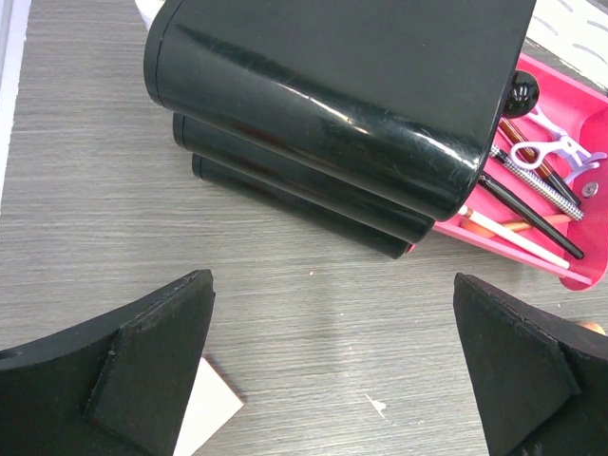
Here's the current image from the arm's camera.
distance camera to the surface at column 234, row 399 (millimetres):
334
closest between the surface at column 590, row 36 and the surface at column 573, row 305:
surface at column 573, row 305
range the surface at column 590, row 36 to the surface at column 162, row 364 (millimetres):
565
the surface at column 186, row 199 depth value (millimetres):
387
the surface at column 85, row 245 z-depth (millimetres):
374
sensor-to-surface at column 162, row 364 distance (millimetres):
110
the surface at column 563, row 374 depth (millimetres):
73
